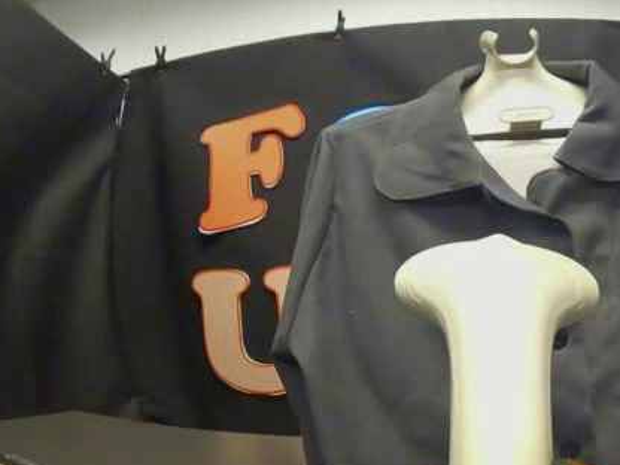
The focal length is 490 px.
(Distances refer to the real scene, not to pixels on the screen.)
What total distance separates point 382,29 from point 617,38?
664mm

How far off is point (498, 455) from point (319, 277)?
0.921ft

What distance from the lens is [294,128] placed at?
1.176m

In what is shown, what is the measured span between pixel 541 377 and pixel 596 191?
0.286 m

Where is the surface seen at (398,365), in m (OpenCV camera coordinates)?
(0.062, 0.113, 0.345)

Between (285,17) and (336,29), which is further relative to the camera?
(285,17)

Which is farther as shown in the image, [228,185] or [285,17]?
[285,17]

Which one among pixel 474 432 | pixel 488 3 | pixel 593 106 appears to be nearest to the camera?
pixel 474 432

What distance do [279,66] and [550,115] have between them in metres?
1.035

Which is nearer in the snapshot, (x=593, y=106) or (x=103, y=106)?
(x=593, y=106)

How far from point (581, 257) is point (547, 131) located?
0.479ft

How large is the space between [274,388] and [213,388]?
173 millimetres

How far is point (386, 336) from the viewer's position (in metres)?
0.357

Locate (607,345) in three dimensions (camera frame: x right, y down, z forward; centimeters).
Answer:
(21.2, 9.5, 29.7)

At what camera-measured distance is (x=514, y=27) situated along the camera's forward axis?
114.8 centimetres

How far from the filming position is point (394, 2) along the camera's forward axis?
1.795m

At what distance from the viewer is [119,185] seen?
4.122ft

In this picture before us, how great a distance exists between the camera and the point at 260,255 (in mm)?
1087

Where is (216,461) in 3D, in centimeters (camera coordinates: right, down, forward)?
(-12.7, 28.0, 49.0)

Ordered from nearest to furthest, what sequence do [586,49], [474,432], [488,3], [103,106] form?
1. [474,432]
2. [586,49]
3. [103,106]
4. [488,3]

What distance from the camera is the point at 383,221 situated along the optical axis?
0.399 m

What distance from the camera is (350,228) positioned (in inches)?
15.99

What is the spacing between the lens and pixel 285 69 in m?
1.284
